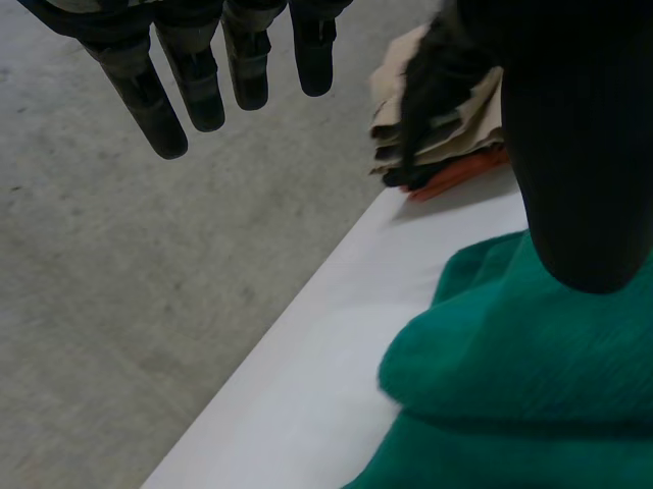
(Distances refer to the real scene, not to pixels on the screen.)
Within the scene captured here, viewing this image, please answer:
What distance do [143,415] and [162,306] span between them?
16.3 centimetres

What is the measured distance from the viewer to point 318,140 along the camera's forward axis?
2.934 ft

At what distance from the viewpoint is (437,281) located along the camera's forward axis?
416 millimetres

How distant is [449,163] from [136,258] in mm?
502

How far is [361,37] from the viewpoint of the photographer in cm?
105.8

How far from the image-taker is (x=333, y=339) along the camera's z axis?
0.49 meters

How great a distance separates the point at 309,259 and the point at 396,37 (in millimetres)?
747

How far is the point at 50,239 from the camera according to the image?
576mm

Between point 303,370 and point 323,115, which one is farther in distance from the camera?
point 323,115

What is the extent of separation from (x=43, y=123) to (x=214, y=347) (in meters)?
0.44

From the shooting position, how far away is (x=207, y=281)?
2.254 feet

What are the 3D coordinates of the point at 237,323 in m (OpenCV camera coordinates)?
(-0.157, 0.132, 0.698)

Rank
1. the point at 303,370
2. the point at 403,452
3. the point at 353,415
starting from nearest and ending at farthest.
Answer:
the point at 403,452
the point at 353,415
the point at 303,370

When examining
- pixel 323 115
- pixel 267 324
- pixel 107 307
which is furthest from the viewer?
pixel 323 115

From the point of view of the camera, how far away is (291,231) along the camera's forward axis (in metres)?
0.80

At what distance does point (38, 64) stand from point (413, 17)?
101.5cm

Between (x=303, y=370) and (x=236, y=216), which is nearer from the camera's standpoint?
(x=303, y=370)

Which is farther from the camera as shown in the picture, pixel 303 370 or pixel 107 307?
pixel 107 307

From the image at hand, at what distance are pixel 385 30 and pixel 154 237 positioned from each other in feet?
2.88

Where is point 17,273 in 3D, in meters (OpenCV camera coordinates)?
(-0.426, 0.035, 0.546)

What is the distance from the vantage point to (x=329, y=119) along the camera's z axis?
92.6 centimetres

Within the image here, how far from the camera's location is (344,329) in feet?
1.59

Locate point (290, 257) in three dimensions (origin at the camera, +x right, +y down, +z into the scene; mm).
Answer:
(-73, 18, 786)
